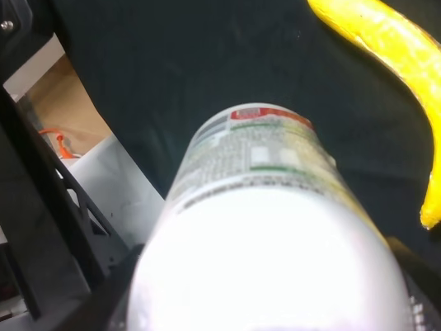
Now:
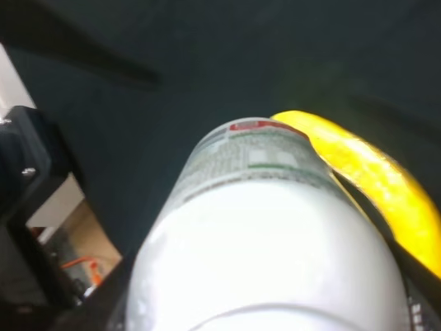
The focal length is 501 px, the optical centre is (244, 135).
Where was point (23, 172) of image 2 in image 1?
[1, 26]
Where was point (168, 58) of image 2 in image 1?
out of view
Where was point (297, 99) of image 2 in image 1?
out of view
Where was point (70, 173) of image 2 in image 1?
[55, 33]
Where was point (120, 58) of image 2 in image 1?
out of view
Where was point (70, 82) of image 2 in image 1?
out of view
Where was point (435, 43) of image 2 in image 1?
out of view
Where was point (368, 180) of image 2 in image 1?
[413, 69]
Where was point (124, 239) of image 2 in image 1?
[117, 112]
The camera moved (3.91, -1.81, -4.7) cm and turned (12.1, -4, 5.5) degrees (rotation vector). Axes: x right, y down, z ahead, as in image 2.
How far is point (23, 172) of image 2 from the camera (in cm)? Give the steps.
In image 1: (1, 26)
Lens distortion: small
With the camera's turn undone = (1, 26) rotated by (-12.1, 4, -5.5) degrees = (43, 156)
Disparity in x = 43 − 23 = 20 px
Pixels from centre = 43 − 244 = -201 px
Depth = (focal length × move right − pixels from centre × move ahead) ÷ disparity = (501 × 3.91 − (-201) × (-4.7)) ÷ 20 = (1958.91 − 944.7) ÷ 20 = 1014.21 ÷ 20 = 50.7 cm
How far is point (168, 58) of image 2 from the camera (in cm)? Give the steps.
In image 1: out of view, so can't triangulate
Depth ≈ 50.1 cm
